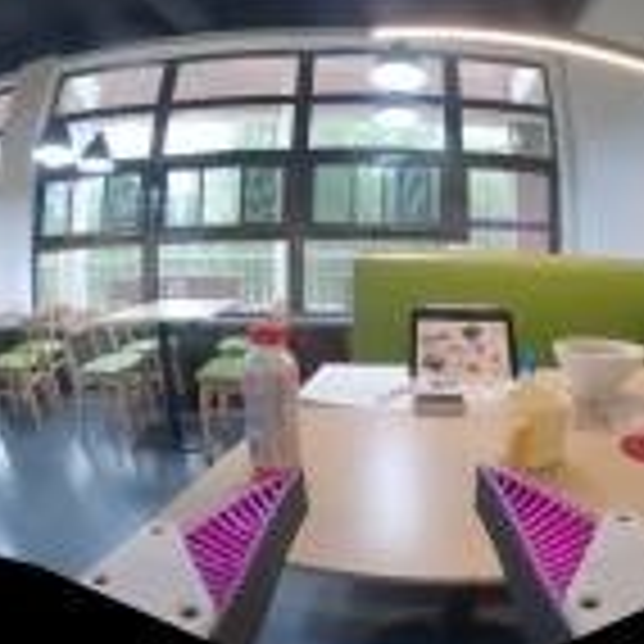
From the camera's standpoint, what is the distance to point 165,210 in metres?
3.091

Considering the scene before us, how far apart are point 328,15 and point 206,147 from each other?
1.477m

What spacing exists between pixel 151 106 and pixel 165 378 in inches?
90.61

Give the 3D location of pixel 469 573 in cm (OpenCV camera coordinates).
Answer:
(11.0, 20.7, 25.8)

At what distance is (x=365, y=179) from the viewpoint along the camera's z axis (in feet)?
9.836

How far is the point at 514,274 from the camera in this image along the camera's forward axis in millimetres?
1343

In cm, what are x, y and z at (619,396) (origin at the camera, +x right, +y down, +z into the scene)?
(57.8, 15.3, 61.2)

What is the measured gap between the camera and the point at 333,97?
9.461 ft

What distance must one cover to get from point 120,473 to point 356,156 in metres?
2.757

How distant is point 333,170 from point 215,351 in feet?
5.507

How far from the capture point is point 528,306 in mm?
1338

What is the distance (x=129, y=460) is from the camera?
190.6 cm

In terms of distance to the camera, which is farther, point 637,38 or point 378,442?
point 637,38

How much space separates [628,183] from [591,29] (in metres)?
1.272

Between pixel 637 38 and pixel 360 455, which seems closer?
pixel 360 455

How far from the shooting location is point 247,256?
3165 millimetres

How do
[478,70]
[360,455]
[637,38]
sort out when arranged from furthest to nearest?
1. [478,70]
2. [637,38]
3. [360,455]

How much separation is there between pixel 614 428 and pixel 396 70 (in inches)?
76.52

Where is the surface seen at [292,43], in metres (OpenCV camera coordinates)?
(-0.355, -2.286, 2.677)

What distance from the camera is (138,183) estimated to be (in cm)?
292.2

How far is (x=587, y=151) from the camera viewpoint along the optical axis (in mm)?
2183

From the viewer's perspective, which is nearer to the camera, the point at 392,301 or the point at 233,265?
the point at 392,301

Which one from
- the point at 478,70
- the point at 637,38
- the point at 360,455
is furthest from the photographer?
the point at 478,70
